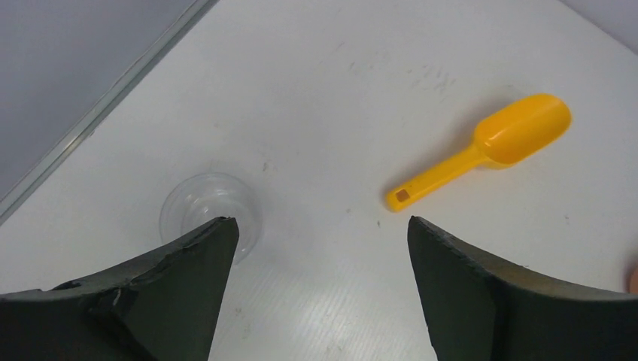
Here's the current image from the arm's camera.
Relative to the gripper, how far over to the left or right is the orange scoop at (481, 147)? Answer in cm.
17.0 centimeters right
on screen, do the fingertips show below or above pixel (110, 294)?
above
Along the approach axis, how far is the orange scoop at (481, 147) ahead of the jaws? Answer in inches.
6.8 inches
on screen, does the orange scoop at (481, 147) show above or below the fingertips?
above
